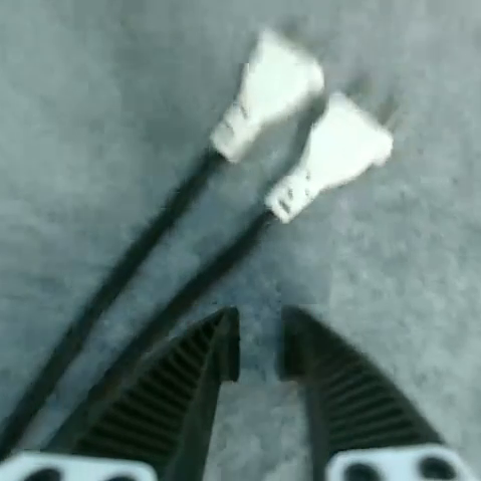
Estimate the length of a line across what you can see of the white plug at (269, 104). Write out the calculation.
True span ~ 4.0 cm
Endpoints: (245, 151), (299, 48)
Span in pixels = sqrt((299 - 245)**2 + (151 - 48)**2) = 116 px
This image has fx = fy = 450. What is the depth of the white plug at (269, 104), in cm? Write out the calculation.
Depth = focal length * true span / span in pixels = 450 * 4.0 / 116 = 15.5 cm
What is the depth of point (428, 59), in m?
0.15
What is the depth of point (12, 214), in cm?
15.2
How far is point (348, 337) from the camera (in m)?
0.13
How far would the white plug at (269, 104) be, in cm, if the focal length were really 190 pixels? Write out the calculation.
Depth = focal length * true span / span in pixels = 190 * 4.0 / 116 = 6.6 cm
